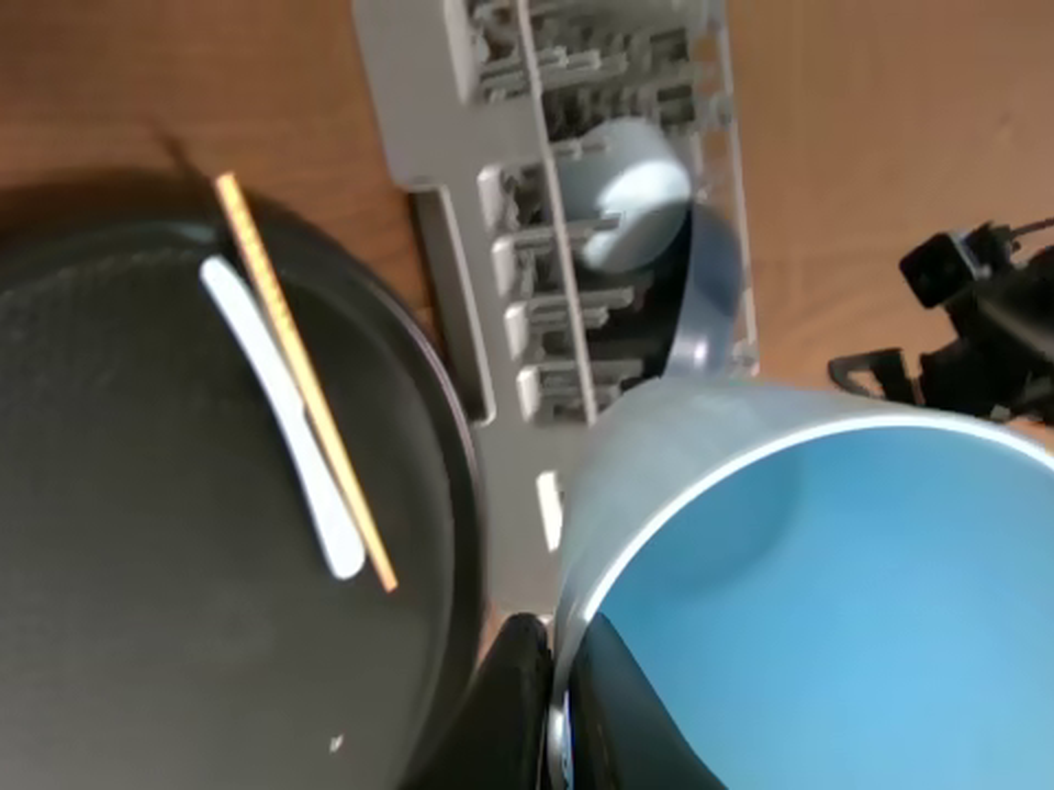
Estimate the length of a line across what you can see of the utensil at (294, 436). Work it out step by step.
Real size: about 17.4 cm
Opposite edges: (214, 258), (356, 574)
Size in the image = sqrt((356 - 214)^2 + (574 - 258)^2) = 346 px
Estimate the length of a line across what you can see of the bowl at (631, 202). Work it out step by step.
Real size: about 10.9 cm
Opposite edges: (608, 124), (647, 266)
Size in the image = sqrt((647 - 608)^2 + (266 - 124)^2) = 147 px
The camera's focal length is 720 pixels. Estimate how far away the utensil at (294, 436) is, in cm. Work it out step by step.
Depth = focal length * real size / size in the image = 720 * 17.4 / 346 = 36.2 cm
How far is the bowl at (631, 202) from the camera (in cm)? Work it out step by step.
Depth = focal length * real size / size in the image = 720 * 10.9 / 147 = 53.4 cm
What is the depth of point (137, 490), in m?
0.278
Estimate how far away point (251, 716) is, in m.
0.325
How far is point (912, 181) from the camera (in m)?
0.768
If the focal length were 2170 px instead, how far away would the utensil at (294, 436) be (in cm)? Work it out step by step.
Depth = focal length * real size / size in the image = 2170 * 17.4 / 346 = 109.1 cm
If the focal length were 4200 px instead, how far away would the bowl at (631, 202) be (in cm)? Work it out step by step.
Depth = focal length * real size / size in the image = 4200 * 10.9 / 147 = 311.4 cm
